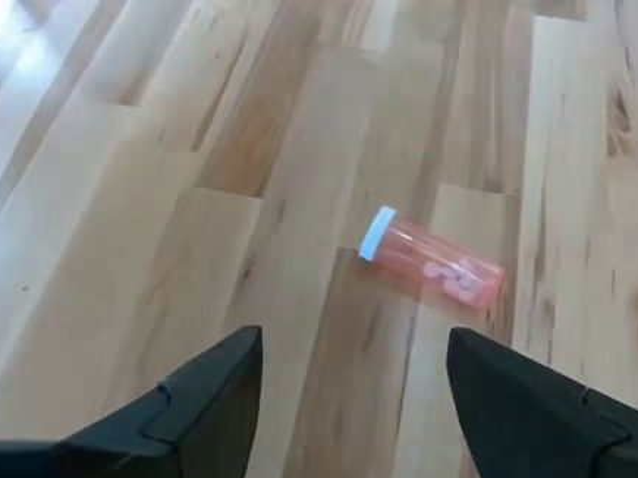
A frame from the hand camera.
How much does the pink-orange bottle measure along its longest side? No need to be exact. It's 6 cm long.
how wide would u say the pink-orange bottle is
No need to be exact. Maybe 2 cm.
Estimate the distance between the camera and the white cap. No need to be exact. About 21 cm.
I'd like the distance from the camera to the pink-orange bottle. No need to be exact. It's roughly 22 cm from the lens.
